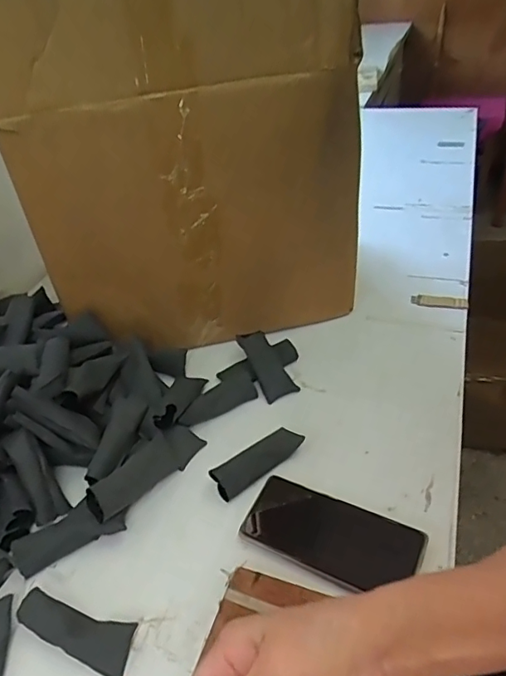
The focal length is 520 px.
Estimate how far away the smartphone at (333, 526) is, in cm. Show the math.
Edge pixels: (250, 508), (416, 570)
Real span parallel to the image plane ≈ 16.4 cm
Span in pixels = sqrt((416 - 250)^2 + (570 - 508)^2) = 177 px
Distance = focal length * real span / span in pixels = 520 * 16.4 / 177 = 48.2 cm
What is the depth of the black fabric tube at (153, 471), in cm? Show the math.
Edge pixels: (92, 511), (193, 433)
Real span parallel to the image plane ≈ 13.2 cm
Span in pixels = sqrt((193 - 92)^2 + (511 - 433)^2) = 128 px
Distance = focal length * real span / span in pixels = 520 * 13.2 / 128 = 53.6 cm
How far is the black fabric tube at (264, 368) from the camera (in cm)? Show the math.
Edge pixels: (251, 333), (283, 397)
Real span parallel to the image plane ≈ 8.8 cm
Span in pixels = sqrt((283 - 251)^2 + (397 - 333)^2) = 72 px
Distance = focal length * real span / span in pixels = 520 * 8.8 / 72 = 63.6 cm
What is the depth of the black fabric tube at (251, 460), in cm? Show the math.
Edge pixels: (217, 489), (304, 436)
Real span parallel to the image plane ≈ 10.8 cm
Span in pixels = sqrt((304 - 217)^2 + (489 - 436)^2) = 102 px
Distance = focal length * real span / span in pixels = 520 * 10.8 / 102 = 55.1 cm
